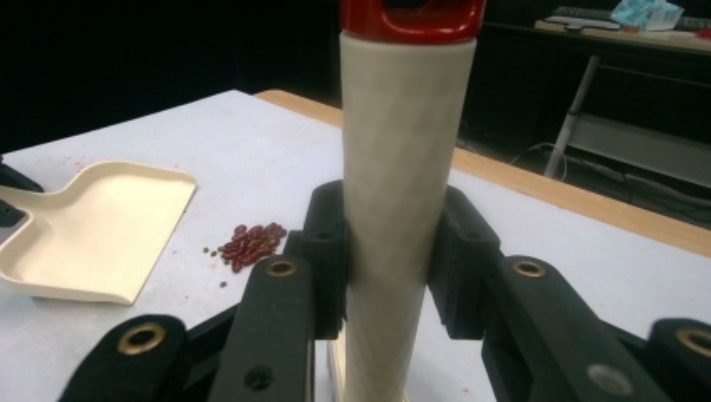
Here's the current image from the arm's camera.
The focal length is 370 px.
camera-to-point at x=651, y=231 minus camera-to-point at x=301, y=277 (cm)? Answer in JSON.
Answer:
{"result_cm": 33.5}
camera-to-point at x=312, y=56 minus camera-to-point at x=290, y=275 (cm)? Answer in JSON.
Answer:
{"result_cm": 167.9}
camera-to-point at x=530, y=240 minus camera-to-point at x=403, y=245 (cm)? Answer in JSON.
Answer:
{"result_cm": 27.5}
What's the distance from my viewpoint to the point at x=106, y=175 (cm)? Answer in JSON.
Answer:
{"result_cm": 38.3}
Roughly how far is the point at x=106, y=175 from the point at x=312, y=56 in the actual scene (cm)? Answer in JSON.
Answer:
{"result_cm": 152.2}
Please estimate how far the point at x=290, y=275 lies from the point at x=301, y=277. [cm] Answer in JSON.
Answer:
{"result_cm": 0.2}
